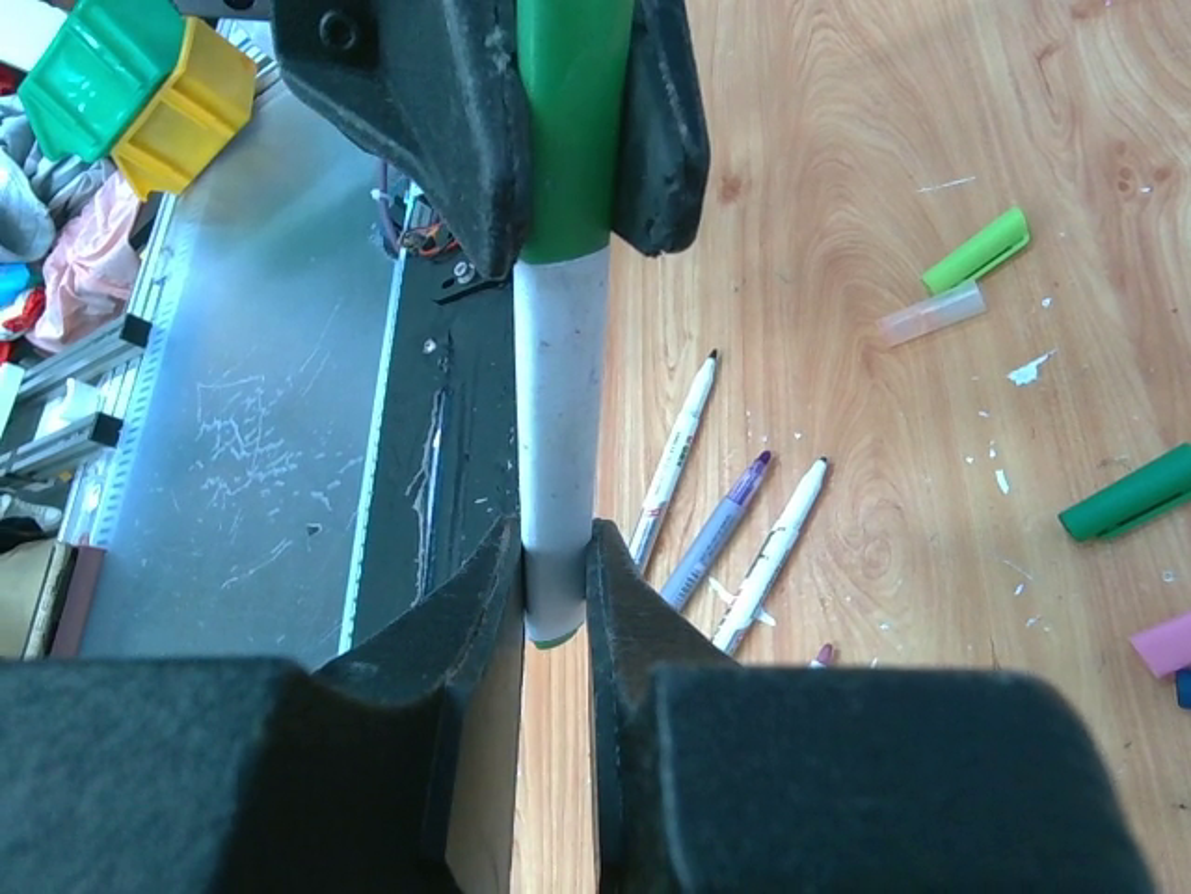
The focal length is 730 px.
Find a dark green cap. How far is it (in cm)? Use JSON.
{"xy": [1156, 488], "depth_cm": 22.1}
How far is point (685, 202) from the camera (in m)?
0.079
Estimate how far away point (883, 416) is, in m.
0.287
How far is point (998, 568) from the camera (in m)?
0.246
